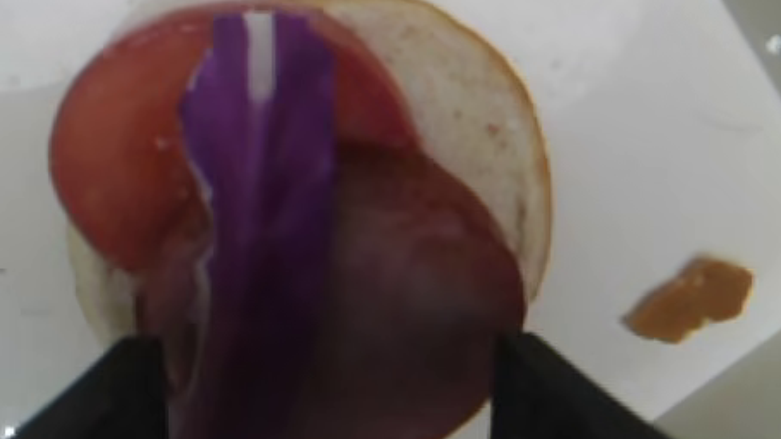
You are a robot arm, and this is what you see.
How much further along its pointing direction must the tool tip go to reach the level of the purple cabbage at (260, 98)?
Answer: 0.3 in
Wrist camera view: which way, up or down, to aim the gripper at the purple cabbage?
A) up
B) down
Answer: A
